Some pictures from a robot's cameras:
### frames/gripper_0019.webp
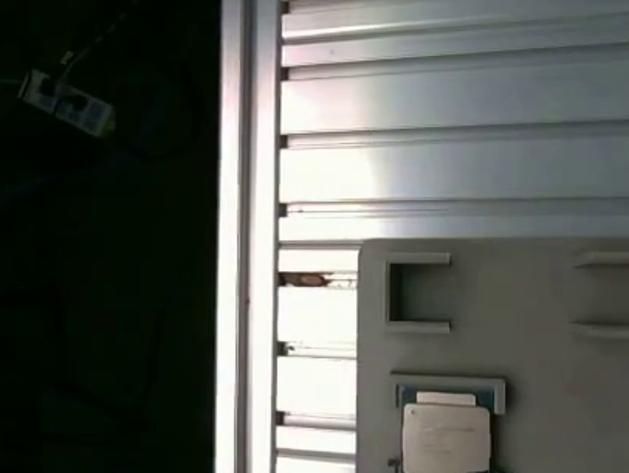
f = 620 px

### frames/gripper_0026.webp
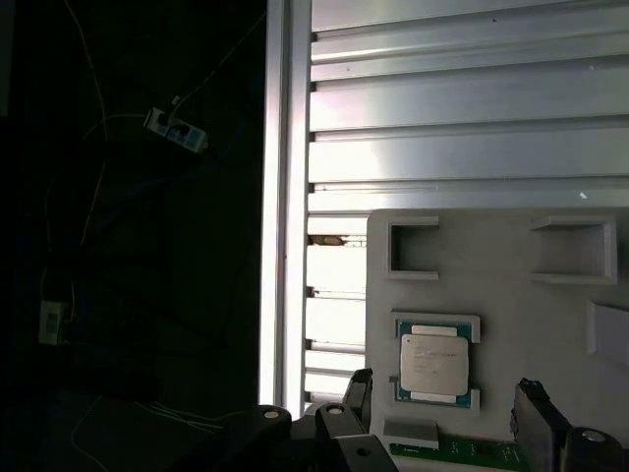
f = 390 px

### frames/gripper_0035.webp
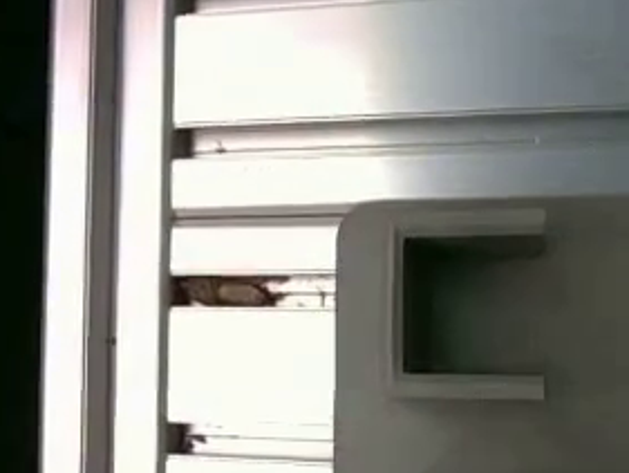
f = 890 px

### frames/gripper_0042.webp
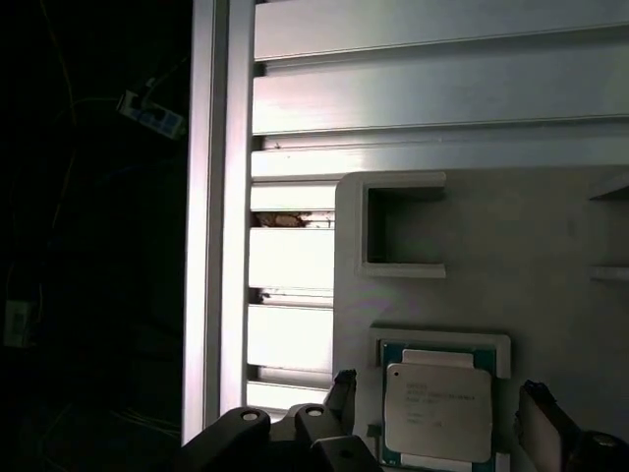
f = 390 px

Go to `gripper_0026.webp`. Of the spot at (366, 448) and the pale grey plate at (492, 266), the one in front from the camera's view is the spot at (366, 448).
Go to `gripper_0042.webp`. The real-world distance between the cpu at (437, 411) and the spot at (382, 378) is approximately 26 millimetres.
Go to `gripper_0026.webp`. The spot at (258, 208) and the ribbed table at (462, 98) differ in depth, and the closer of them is the ribbed table at (462, 98).
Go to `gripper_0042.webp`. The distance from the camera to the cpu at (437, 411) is 156 millimetres.
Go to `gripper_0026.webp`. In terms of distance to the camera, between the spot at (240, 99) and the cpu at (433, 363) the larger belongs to the spot at (240, 99).
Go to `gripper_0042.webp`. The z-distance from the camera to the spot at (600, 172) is 157 millimetres.
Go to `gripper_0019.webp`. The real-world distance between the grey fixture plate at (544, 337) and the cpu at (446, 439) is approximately 71 millimetres.
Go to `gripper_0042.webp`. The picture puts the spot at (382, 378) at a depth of 169 millimetres.
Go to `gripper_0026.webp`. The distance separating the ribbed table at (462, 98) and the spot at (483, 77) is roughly 19 millimetres.
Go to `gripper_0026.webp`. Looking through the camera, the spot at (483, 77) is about 268 millimetres away.
